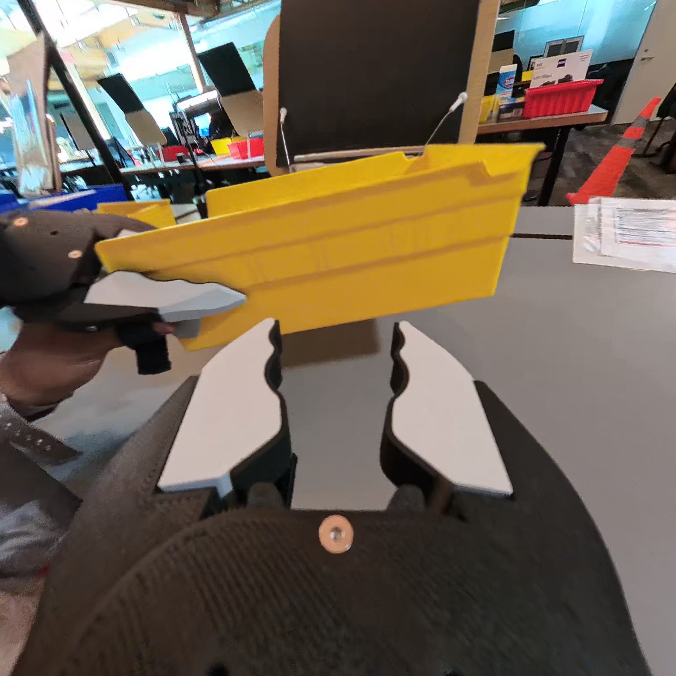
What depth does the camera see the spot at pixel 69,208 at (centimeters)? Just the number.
74.7

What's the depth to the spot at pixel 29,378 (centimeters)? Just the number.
19.7

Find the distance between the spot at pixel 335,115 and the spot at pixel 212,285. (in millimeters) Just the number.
384

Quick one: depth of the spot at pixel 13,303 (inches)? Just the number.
6.4

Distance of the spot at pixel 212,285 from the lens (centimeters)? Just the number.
19.8

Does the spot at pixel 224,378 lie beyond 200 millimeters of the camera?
no

